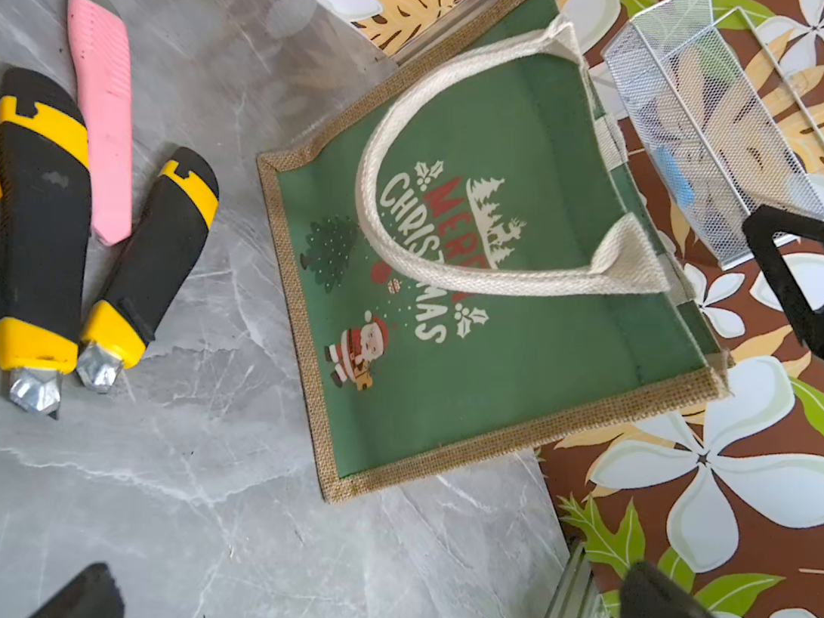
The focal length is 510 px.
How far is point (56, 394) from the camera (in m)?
0.222
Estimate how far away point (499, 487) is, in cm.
56.6
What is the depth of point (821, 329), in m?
0.273
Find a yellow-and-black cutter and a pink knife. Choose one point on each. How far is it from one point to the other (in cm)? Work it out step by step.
Yellow-and-black cutter: at (171, 231), depth ≈ 28.9 cm
Pink knife: at (95, 26), depth ≈ 29.6 cm
Gap in the image plane ≈ 12.3 cm
Depth gap = 29.6 - 28.9 = 0.7 cm
Distance = sqrt(gap in the image plane^2 + depth gap^2) = sqrt(12.3^2 + 0.7^2) = 12.3 cm
